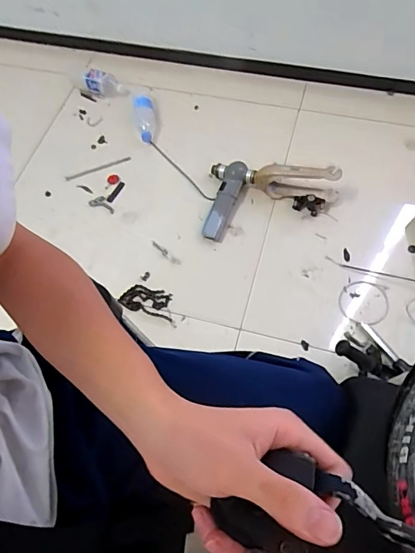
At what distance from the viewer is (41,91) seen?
151.7cm

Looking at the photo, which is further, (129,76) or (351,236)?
(129,76)

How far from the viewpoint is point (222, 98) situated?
1483 mm

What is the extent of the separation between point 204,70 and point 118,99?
0.308 meters

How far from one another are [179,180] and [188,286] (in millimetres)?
367

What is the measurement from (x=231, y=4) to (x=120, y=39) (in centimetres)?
43.1

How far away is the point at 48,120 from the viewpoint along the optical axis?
1494 mm

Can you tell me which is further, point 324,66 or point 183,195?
point 324,66

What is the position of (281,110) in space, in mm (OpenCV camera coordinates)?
(244, -550, 1447)

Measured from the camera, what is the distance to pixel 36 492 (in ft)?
1.409

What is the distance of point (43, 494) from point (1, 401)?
0.101 m

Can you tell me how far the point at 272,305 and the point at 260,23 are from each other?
0.889m

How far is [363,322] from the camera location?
1090 millimetres

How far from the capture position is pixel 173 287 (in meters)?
1.166

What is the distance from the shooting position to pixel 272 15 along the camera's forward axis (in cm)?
132.1

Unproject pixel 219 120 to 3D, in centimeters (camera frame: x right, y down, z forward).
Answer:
(3.9, -52.5, 147.1)

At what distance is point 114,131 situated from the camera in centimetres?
141.9

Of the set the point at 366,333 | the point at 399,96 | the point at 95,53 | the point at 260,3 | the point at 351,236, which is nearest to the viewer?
the point at 366,333

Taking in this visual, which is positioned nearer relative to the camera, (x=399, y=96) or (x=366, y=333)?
(x=366, y=333)

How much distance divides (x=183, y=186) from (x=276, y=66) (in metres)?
0.557

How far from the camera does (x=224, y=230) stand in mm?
1267

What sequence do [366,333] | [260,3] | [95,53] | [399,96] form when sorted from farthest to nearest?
[95,53] > [399,96] > [260,3] > [366,333]

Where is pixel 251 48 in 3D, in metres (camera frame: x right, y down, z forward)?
(0.143, -0.748, 1.437)
